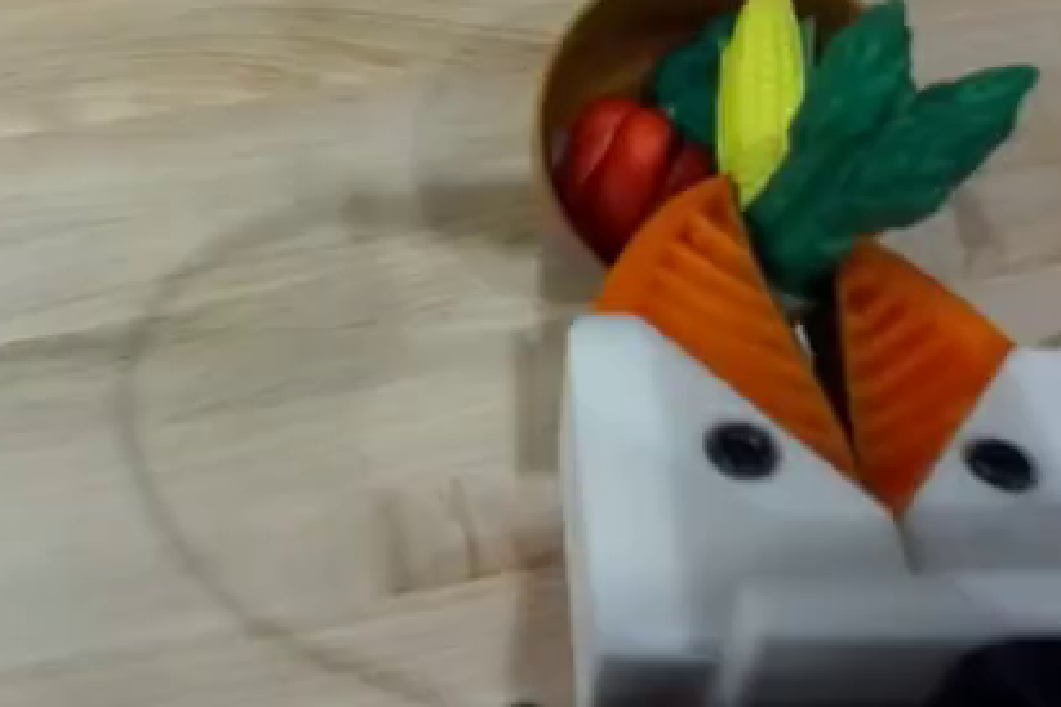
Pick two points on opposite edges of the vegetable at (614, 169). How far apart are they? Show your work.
Actual span ≈ 5.8 cm
Endpoints: (569, 210), (668, 122)
Span in the image = √((668 − 569)² + (210 − 122)²) = 132 px
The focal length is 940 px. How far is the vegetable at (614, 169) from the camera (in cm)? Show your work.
Depth = focal length × actual span ÷ span in the image = 940 × 5.8 ÷ 132 = 41.3 cm
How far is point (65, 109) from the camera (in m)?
0.460
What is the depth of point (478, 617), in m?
0.405
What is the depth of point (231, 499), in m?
0.414
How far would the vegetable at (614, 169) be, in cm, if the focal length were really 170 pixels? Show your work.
Depth = focal length × actual span ÷ span in the image = 170 × 5.8 ÷ 132 = 7.5 cm
